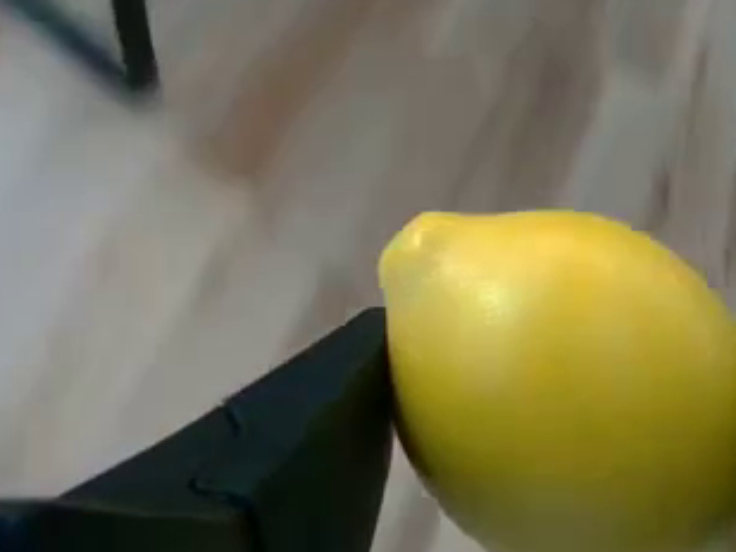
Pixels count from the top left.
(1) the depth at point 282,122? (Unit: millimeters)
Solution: 382 mm
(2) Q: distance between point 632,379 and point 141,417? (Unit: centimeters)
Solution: 27 cm
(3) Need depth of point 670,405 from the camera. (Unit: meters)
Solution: 0.08 m
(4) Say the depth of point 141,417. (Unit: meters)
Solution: 0.32 m
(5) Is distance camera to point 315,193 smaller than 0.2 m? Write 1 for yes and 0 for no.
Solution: 0
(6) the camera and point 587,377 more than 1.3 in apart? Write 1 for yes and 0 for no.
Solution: 1
